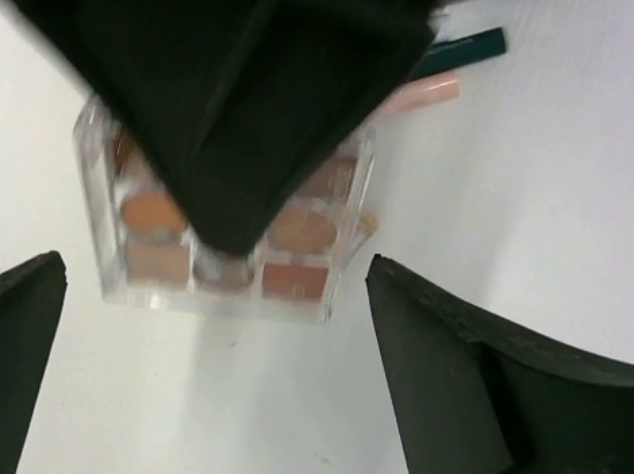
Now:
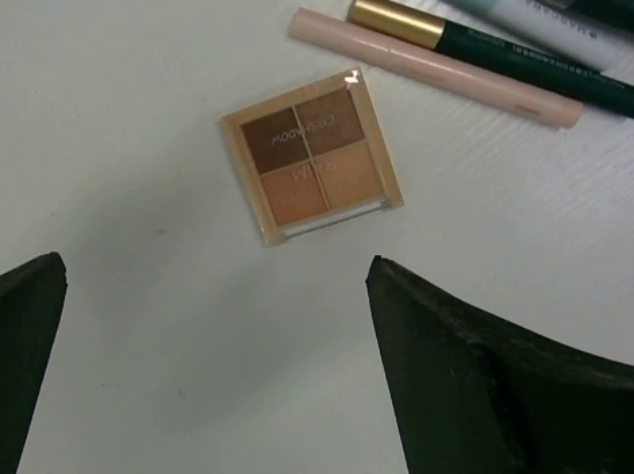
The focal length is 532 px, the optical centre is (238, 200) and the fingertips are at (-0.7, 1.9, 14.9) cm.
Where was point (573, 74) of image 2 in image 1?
[427, 57]
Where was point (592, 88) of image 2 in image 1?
[452, 55]
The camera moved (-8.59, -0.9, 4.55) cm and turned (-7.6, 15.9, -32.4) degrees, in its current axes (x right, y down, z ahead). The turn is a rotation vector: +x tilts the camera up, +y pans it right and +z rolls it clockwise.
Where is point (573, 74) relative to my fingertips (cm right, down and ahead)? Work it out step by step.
In image 1: (427, 57)
Lens distortion: small
Without the rotation = (427, 57) rotated by (7.6, -15.9, 32.4) degrees = (345, 76)
Disparity in x = 345 - 573 = -228 px
Pixels from centre = 345 - 238 = 107 px
Depth = (focal length * move right - pixels from centre * move ahead) / disparity = (532 * (-8.59) - 107 * 4.55) / (-228) = (-4569.88 - 486.85) / (-228) = -5056.73 / (-228) = 22.2 cm
Right of the camera: about 14.2 cm
Down from the camera: about -5.3 cm
Offset = (right, down, depth) - fingertips = (14.2, -5.3, 22.2) - (-0.7, 1.9, 14.9) = (14.9, -7.2, 7.3) cm
Between the fingers? no
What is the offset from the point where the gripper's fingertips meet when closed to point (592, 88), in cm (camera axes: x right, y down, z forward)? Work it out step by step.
In image 1: (452, 55)
Lens distortion: small
Without the rotation = (452, 55) rotated by (7.6, -15.9, 32.4) degrees = (364, 88)
Disparity in x = 364 - 592 = -228 px
Pixels from centre = 364 - 238 = 126 px
Depth = (focal length * move right - pixels from centre * move ahead) / disparity = (532 * (-8.59) - 126 * 4.55) / (-228) = (-4569.88 - 573.3) / (-228) = -5143.18 / (-228) = 22.6 cm
Right of the camera: about 15.3 cm
Down from the camera: about -4.8 cm
Offset = (right, down, depth) - fingertips = (15.3, -4.8, 22.6) - (-0.7, 1.9, 14.9) = (16.0, -6.7, 7.7) cm
Between the fingers? no
